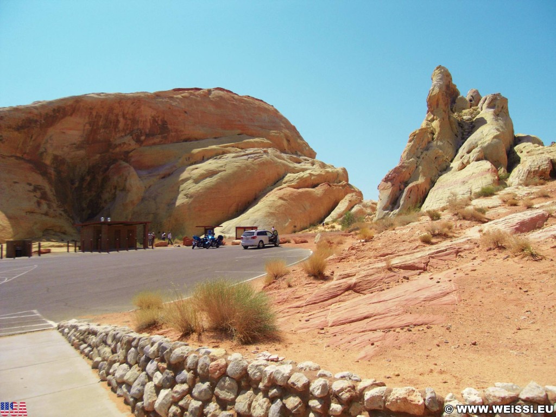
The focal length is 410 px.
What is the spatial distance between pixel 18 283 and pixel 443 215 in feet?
59.0

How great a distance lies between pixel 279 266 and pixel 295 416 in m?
9.68

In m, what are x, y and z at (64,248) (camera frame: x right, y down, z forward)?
(-21.79, 4.08, 41.81)

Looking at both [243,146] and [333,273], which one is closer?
[333,273]

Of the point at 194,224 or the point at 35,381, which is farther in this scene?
the point at 194,224

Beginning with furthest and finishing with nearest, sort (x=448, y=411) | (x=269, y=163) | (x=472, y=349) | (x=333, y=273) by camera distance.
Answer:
1. (x=269, y=163)
2. (x=333, y=273)
3. (x=472, y=349)
4. (x=448, y=411)

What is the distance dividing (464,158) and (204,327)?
26.5m

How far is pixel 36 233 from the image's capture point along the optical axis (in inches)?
1801

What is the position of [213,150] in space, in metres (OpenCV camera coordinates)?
(-10.00, -9.00, 63.03)

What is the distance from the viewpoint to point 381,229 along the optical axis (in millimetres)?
19109

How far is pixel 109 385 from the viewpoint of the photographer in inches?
262

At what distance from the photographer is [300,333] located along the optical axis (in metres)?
7.43

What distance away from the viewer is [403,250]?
41.3ft

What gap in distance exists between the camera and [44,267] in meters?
22.0

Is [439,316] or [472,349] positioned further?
[439,316]

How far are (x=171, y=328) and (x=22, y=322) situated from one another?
15.4 ft

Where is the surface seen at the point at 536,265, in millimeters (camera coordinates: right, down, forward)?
(5099, 1131, 8078)

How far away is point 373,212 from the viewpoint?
166 ft

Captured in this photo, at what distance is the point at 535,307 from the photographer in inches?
254

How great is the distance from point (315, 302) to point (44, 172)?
180 feet

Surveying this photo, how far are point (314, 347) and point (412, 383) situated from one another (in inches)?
85.6

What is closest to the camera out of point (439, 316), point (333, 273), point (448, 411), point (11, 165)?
point (448, 411)

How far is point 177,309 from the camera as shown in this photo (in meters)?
7.66
